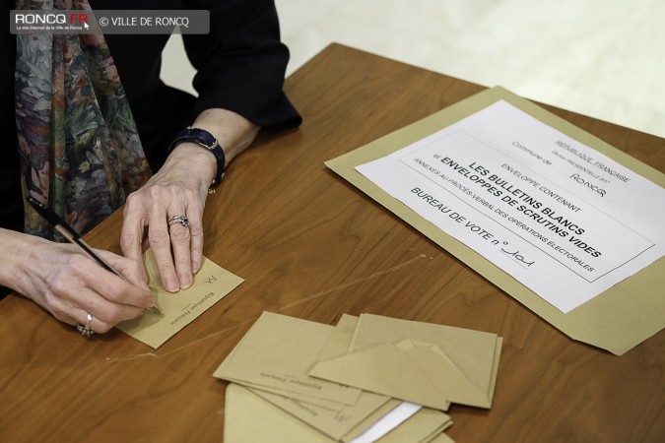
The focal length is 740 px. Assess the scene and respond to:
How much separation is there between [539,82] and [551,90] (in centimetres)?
6

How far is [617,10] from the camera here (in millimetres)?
2951

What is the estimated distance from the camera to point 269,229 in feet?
3.25

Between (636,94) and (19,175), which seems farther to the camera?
(636,94)

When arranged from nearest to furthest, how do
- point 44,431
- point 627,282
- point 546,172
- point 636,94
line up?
point 44,431
point 627,282
point 546,172
point 636,94

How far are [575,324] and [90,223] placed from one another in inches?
30.9

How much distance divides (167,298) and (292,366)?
0.64 feet

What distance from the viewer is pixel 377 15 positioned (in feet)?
9.62

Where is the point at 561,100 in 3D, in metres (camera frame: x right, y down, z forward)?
(0.77, -0.41, 2.49)

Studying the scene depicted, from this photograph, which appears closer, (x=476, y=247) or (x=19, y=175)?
(x=476, y=247)

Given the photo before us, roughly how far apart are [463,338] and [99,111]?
68 cm

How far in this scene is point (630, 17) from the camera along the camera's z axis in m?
2.91

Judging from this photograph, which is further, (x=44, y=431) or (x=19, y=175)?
(x=19, y=175)

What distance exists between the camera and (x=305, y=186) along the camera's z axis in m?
1.06

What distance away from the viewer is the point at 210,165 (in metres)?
1.08

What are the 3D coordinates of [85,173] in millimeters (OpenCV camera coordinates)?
(-396, -77, 1186)

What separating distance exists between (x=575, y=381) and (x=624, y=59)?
218cm

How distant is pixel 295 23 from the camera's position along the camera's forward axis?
9.55ft

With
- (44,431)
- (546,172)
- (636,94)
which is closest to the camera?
(44,431)

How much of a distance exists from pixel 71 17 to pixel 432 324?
0.69 metres

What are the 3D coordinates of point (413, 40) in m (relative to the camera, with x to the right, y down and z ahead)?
(0.30, -0.68, 2.79)

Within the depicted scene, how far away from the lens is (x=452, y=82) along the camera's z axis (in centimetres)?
128

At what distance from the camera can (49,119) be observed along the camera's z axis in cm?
108
